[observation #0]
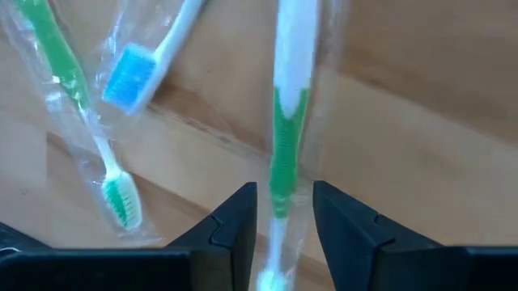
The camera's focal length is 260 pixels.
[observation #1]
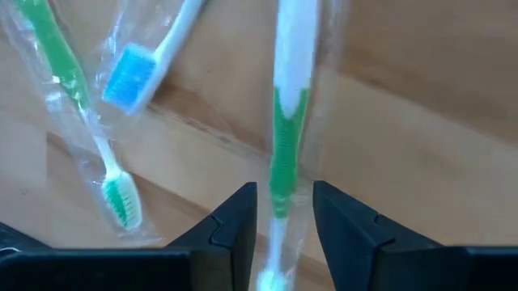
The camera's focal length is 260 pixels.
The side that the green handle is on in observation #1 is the left.
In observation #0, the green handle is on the left.
